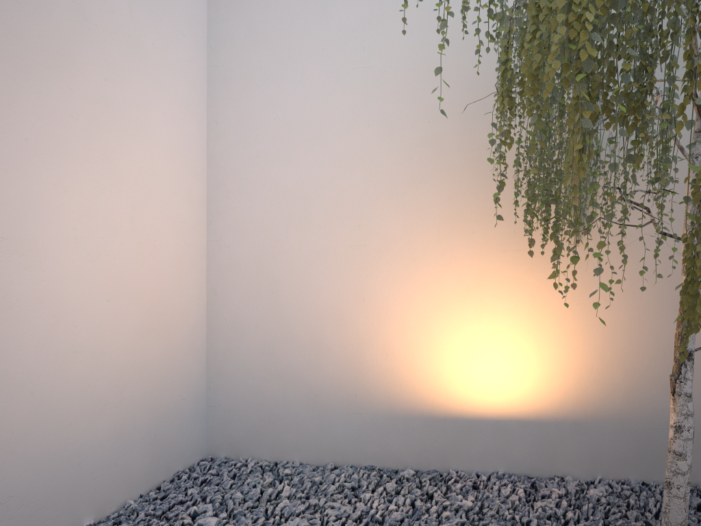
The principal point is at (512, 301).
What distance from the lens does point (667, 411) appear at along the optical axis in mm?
2896

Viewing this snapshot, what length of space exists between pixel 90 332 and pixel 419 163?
156cm

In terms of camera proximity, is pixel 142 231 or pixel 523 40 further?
pixel 142 231

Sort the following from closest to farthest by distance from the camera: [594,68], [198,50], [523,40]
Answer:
1. [594,68]
2. [523,40]
3. [198,50]

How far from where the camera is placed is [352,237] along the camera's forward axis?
9.62 feet

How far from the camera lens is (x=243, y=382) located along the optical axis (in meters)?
3.04

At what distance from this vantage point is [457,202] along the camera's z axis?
2.88 metres

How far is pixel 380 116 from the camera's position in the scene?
2.87 meters

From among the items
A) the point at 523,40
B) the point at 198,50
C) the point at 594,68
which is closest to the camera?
the point at 594,68

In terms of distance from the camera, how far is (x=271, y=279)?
9.78ft

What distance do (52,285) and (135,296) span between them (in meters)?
0.42

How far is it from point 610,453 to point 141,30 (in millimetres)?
2903

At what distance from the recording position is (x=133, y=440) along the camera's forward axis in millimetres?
2535

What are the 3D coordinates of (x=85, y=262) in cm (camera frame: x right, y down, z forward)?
(-165, -15, 223)

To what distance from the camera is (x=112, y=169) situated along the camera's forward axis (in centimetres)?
233

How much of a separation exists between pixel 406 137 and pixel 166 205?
1.15 meters

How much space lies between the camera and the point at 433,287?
293 cm

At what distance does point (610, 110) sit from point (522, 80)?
0.53 metres

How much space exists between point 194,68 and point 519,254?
72.7 inches

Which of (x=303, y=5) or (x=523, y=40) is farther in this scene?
(x=303, y=5)

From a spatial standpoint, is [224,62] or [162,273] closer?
[162,273]

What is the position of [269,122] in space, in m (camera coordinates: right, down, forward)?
(-1.25, -0.91, 2.91)

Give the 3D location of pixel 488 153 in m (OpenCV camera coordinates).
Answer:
(-0.13, -0.74, 2.85)
